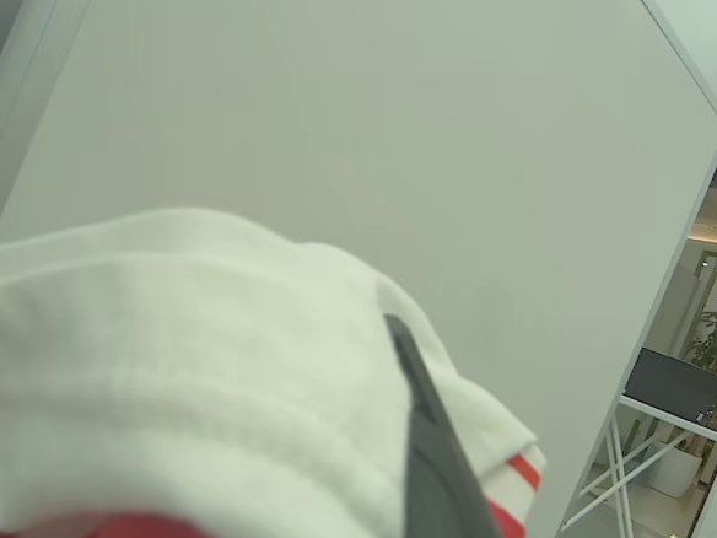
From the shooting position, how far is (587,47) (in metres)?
0.775

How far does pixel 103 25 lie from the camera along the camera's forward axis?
1.469 ft

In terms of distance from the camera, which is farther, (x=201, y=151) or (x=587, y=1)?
(x=587, y=1)

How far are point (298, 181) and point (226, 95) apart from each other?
101 millimetres

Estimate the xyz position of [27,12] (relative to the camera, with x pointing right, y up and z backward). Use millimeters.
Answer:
(-227, 175, -418)

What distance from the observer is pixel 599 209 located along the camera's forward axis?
34.33 inches

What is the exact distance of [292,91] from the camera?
549mm

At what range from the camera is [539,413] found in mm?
882

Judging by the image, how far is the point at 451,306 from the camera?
0.724 meters

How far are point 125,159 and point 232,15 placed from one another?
14.6 cm

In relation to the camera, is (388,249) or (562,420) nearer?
(388,249)

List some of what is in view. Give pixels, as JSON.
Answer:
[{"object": "red-and-white garment", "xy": [108, 393]}]

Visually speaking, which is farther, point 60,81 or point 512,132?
point 512,132

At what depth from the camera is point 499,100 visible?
703 mm

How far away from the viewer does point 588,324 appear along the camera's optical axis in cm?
91.5

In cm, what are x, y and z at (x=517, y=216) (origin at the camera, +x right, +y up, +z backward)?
(19.9, 6.4, -76.4)

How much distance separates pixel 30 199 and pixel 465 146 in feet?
1.459

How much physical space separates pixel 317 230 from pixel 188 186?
0.135 metres
